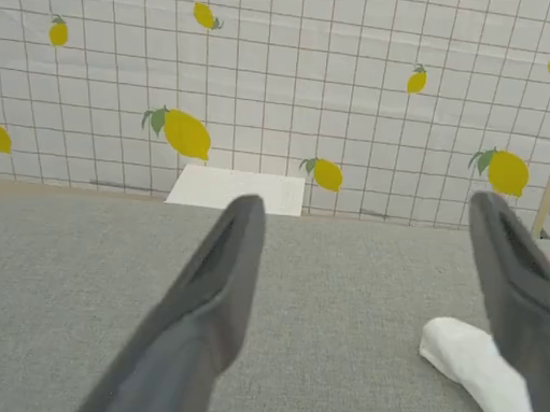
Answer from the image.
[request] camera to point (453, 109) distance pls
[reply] About 883 mm.
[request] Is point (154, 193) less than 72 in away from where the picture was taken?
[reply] Yep.
